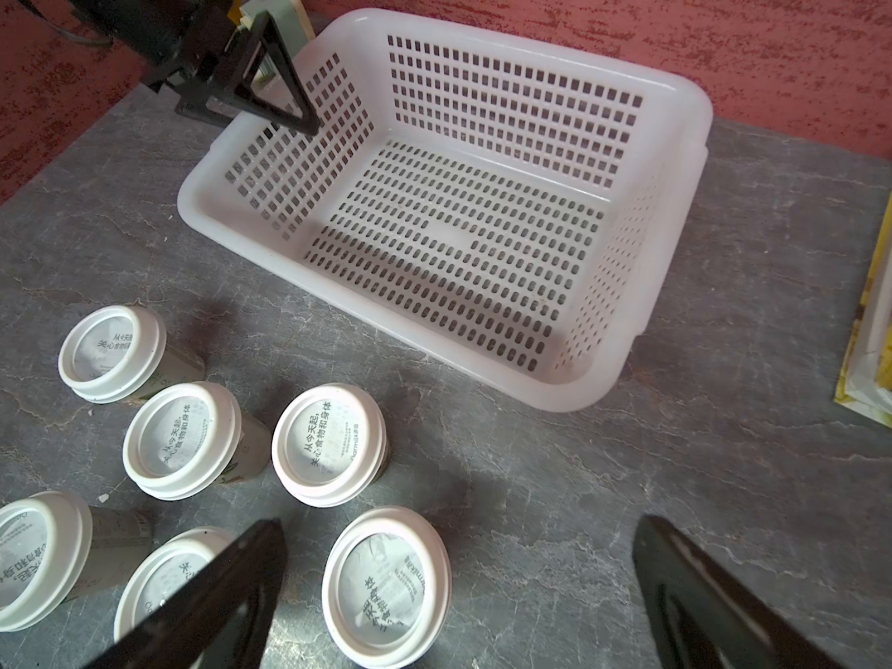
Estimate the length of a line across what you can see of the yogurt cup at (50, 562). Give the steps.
Real span ≈ 6.6 cm
Opposite edges: (21, 499), (68, 601)
Apparent span = sqrt((68 - 21)^2 + (601 - 499)^2) = 112 px
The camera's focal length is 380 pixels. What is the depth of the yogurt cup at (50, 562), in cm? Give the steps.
Depth = focal length * real span / apparent span = 380 * 6.6 / 112 = 22.4 cm
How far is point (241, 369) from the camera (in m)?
0.348
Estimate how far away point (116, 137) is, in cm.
50.5
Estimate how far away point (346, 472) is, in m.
0.229
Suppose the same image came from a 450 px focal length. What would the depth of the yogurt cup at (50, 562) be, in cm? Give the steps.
Depth = focal length * real span / apparent span = 450 * 6.6 / 112 = 26.5 cm
